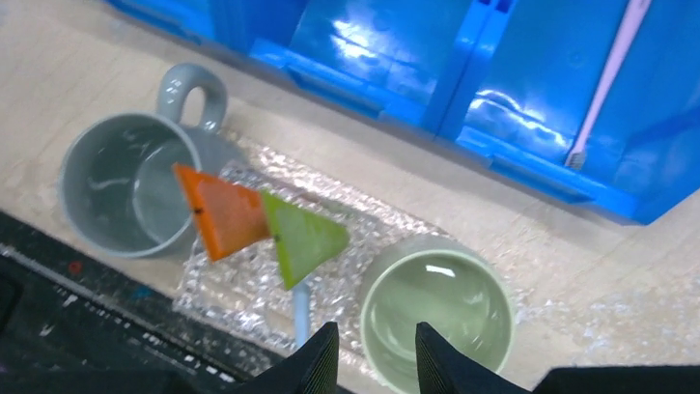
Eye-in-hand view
What distance is the pale-green mug at (432,283) from the robot's fingertips, in millimetres? A rough figure will do. Leave out the unit.
Answer: 185
How far is it from the fingertips to the grey mug at (125,206), in millimetres? A rough figure will do. Leave out the unit.
Answer: 250
